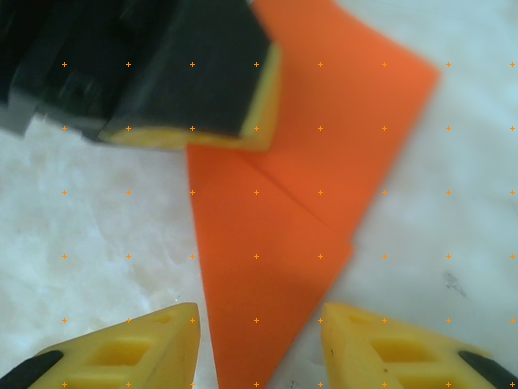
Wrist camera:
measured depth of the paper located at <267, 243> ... 13.9 cm.
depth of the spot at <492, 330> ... 13.1 cm.
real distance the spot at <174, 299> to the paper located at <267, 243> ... 5.5 cm.
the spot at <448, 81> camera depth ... 17.5 cm.
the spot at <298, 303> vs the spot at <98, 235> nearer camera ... The spot at <298, 303>.
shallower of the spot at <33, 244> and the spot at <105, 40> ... The spot at <105, 40>.
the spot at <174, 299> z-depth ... 15.3 cm.
